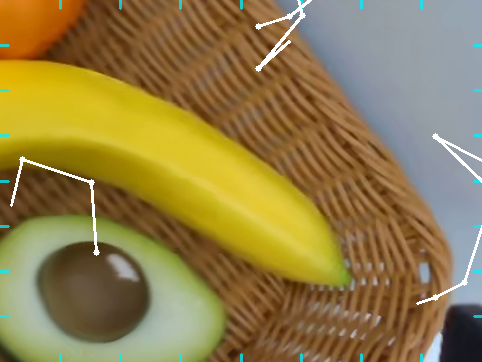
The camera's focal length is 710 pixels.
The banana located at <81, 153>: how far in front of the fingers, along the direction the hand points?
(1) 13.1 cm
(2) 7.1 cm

1

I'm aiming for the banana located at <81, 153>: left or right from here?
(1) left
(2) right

1

